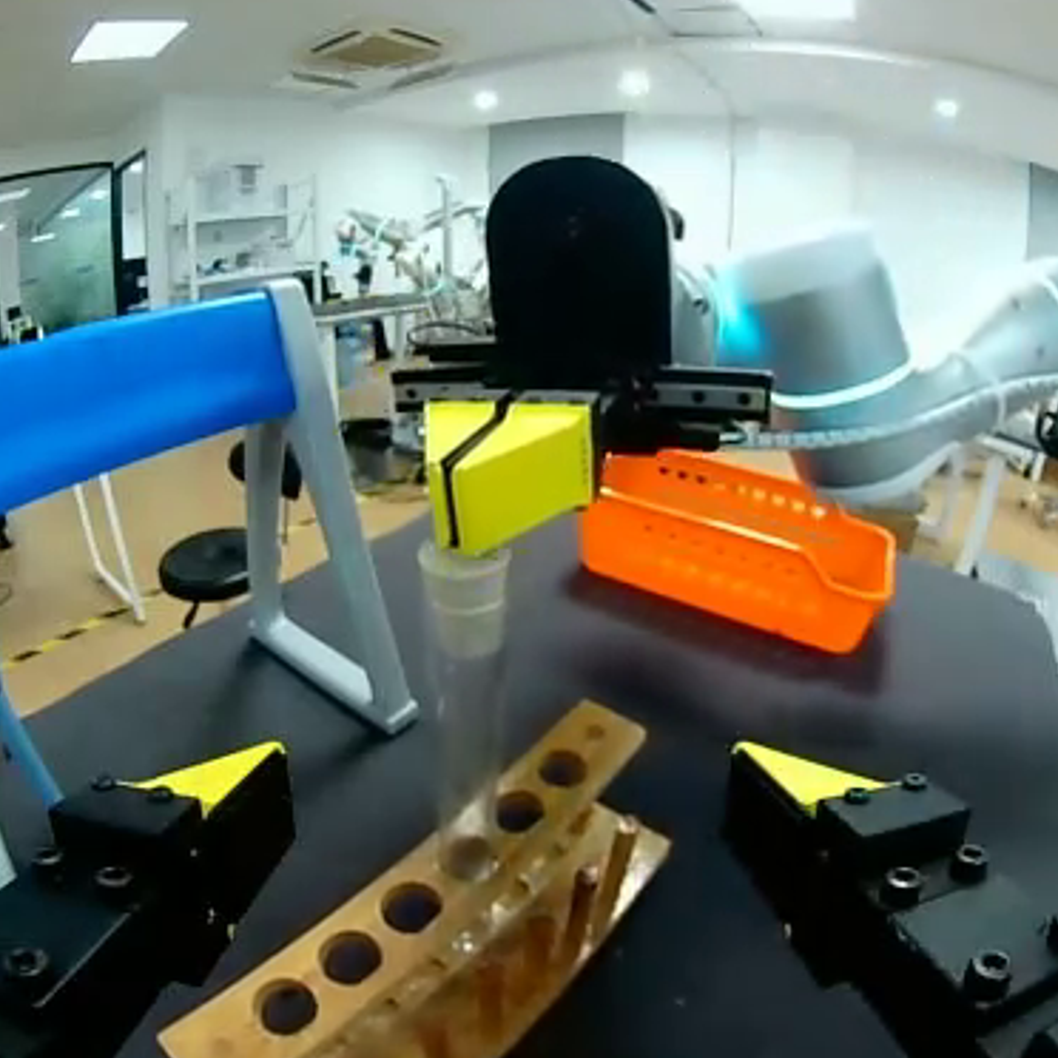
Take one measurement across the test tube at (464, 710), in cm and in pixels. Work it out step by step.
Real span: about 1.8 cm
Endpoints: (435, 710), (503, 712)
Span in the image = sqrt((503 - 435)^2 + (712 - 710)^2) = 68 px
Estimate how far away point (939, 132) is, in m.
2.992
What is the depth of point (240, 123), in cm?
371.5
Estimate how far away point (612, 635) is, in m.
0.470
